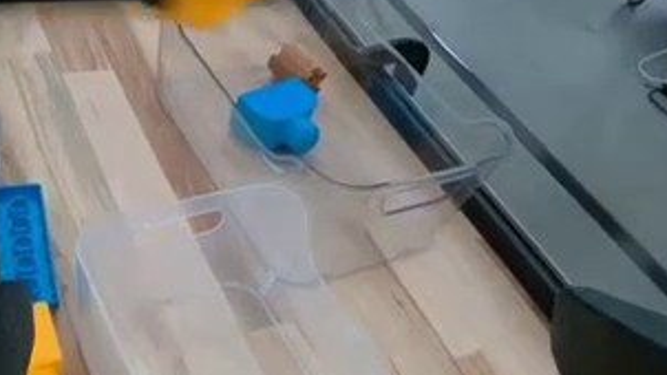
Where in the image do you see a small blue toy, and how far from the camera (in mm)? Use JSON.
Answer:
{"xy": [277, 118], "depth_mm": 555}

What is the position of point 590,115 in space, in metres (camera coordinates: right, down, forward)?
(0.881, -0.249, 2.657)

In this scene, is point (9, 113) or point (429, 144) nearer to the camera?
point (9, 113)

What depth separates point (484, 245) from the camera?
585 mm

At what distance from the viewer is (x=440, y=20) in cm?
282.0

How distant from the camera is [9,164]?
1.569ft

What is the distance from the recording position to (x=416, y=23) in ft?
9.008

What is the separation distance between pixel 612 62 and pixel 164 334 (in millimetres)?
2901

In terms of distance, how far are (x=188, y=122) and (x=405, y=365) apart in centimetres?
23.8

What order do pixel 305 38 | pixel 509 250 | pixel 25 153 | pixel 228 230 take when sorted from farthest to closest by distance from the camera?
pixel 305 38 > pixel 509 250 > pixel 25 153 > pixel 228 230

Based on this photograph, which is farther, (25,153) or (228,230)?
(25,153)

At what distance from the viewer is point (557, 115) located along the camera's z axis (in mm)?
2587

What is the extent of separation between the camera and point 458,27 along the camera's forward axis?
282.0cm

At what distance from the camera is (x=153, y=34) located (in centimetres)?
64.3

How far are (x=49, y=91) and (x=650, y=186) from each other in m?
2.259

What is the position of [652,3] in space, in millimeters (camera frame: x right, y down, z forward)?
(1455, -853, 3568)

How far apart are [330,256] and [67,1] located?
35.6 centimetres

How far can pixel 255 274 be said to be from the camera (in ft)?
1.575
